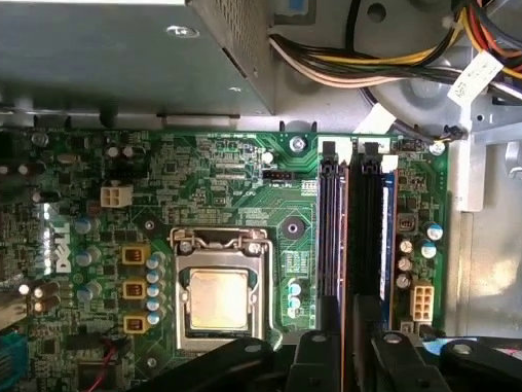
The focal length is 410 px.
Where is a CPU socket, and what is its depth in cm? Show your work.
Pixel: (223, 262)
Edge pixels: (176, 289), (265, 289)
Apparent size = 265 - 176 = 89 px
Actual size: about 4.7 cm
Depth = focal length * actual size / apparent size = 410 * 4.7 / 89 = 21.7 cm
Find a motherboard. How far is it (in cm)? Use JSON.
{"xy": [165, 245], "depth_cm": 21.2}
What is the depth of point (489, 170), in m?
0.229
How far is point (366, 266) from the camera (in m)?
0.196
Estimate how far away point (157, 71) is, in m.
0.116
